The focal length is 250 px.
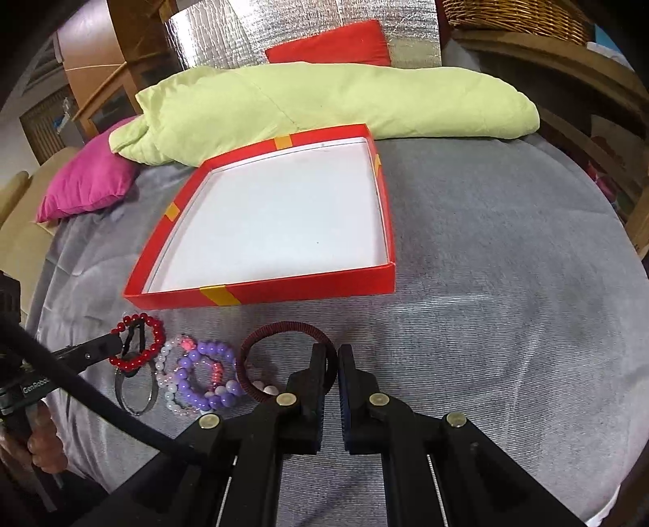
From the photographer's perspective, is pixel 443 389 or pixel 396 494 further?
pixel 443 389

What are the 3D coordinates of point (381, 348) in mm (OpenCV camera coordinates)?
(33, 39, 152)

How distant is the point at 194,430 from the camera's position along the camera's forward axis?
0.200 ft

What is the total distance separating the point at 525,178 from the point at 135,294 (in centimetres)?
49.7

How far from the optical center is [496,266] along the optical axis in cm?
17.0

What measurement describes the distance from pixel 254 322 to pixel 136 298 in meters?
0.142

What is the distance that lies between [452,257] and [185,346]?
0.230m

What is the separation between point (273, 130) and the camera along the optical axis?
34.0cm

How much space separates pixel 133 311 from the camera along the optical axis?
0.225m

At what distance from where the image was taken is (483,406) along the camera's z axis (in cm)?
11.6

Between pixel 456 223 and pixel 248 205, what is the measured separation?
0.738ft

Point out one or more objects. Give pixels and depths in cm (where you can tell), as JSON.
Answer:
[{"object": "light green quilt", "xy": [324, 101], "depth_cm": 30.7}, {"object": "dark red hair band", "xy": [279, 328]}, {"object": "red cushion", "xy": [336, 43]}, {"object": "thin metal bangle", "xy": [136, 395]}, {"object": "pink cushion", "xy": [87, 187]}]

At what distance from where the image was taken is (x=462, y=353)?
13.8 centimetres

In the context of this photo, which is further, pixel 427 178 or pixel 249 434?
pixel 427 178

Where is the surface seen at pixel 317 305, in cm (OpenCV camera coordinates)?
(-0.8, 1.4, 17.9)

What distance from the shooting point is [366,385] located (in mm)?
91

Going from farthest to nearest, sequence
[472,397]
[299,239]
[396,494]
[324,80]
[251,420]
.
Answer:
[324,80], [299,239], [472,397], [251,420], [396,494]

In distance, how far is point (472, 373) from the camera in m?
0.129
